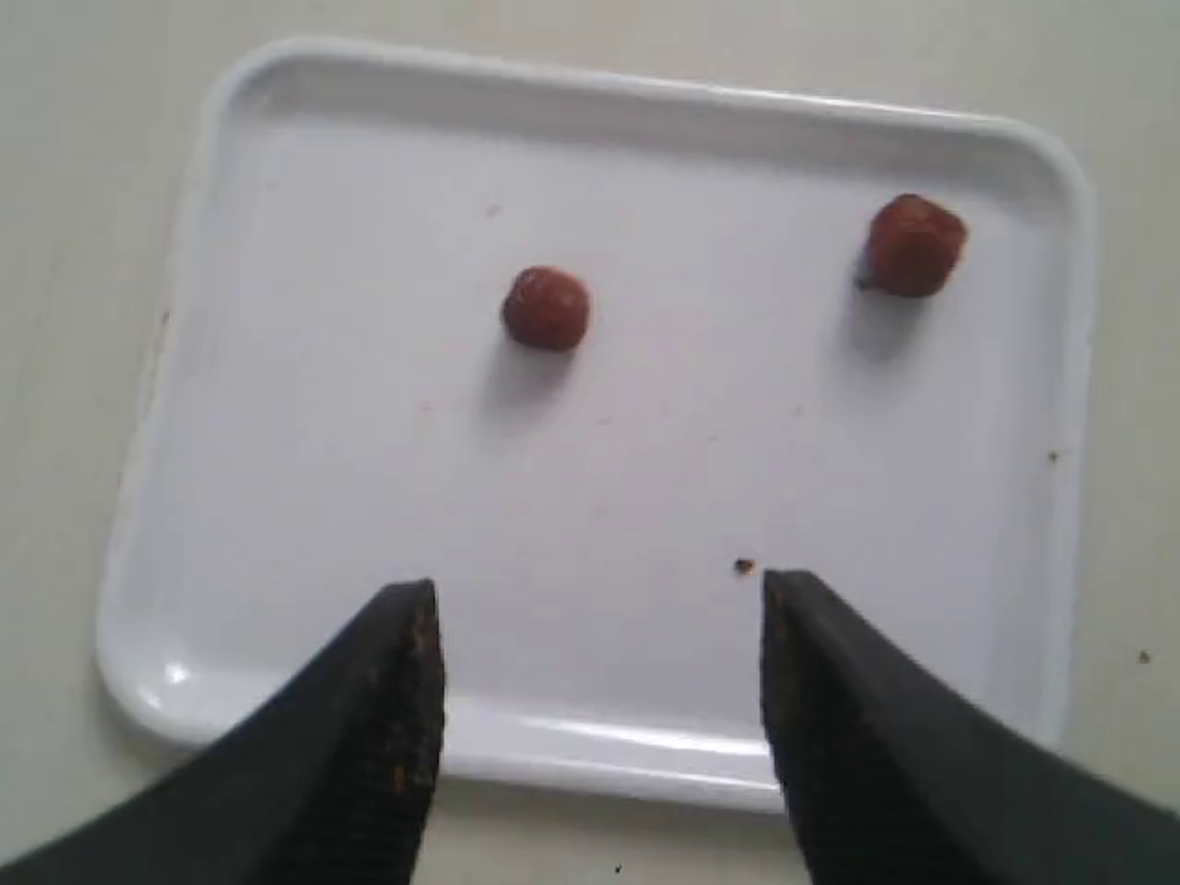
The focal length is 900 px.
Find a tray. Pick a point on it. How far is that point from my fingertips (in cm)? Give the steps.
Where the fingertips would meet: pixel (599, 643), depth ≈ 12.0 cm
Tray: pixel (345, 434), depth ≈ 26.0 cm
Forward = object depth - fingertip depth = 26.0 - 12.0 = 14.0 cm
Right of the fingertips ≈ -7.1 cm
Down from the fingertips ≈ -2.2 cm
Straight-line distance = √(forward² + right² + down²) = √(14.0² + (-7.1)² + (-2.2)²) = 15.9 cm
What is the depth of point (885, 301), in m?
0.26
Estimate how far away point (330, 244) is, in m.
0.27
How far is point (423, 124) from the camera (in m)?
0.27
